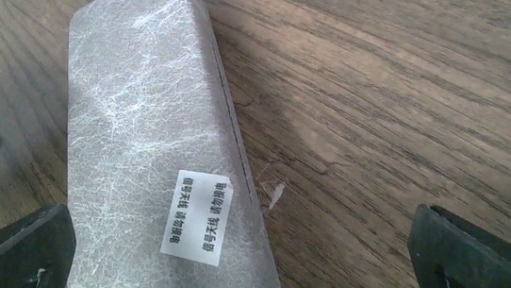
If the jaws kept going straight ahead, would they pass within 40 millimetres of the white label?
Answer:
yes
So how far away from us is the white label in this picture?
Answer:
114 millimetres
